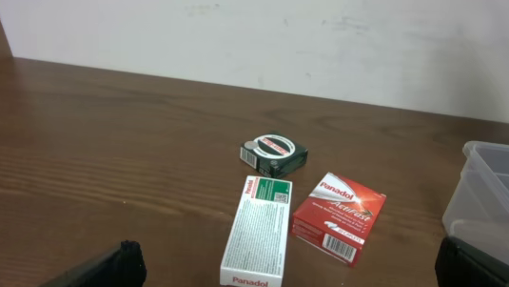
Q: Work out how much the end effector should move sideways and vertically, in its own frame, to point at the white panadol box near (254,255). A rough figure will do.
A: Left by 2 centimeters, then down by 12 centimeters
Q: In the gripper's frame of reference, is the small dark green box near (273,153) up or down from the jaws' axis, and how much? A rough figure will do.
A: Down by 10 centimeters
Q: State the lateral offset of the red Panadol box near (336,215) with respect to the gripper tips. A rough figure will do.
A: Right by 5 centimeters
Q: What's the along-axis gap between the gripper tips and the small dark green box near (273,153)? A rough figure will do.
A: 27 centimeters
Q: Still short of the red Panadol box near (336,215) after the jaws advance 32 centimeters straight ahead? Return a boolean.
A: False
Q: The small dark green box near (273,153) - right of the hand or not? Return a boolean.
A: False
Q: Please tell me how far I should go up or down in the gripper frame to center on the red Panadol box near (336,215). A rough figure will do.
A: Down by 12 centimeters
